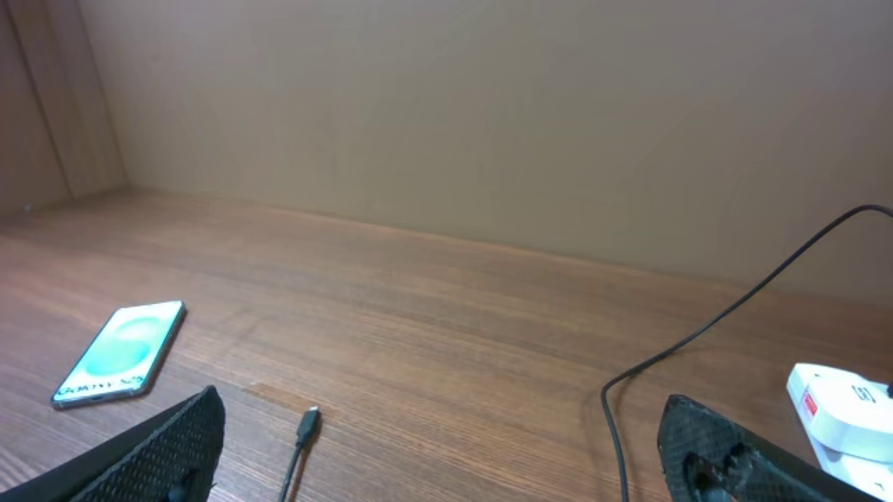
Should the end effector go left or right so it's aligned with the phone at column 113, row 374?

Left.

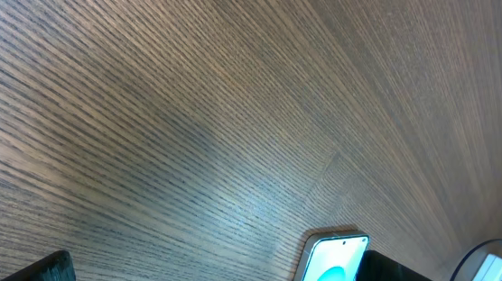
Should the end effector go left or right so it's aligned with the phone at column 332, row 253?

Right.

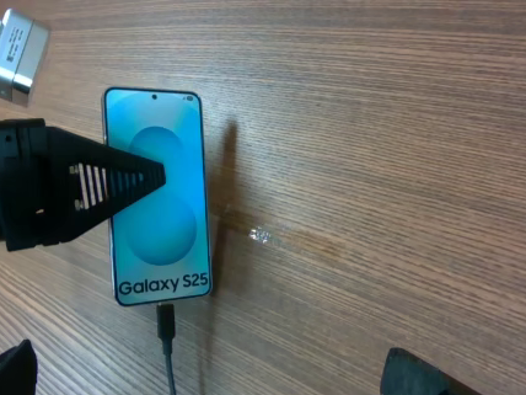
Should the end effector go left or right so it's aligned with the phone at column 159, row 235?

Left.

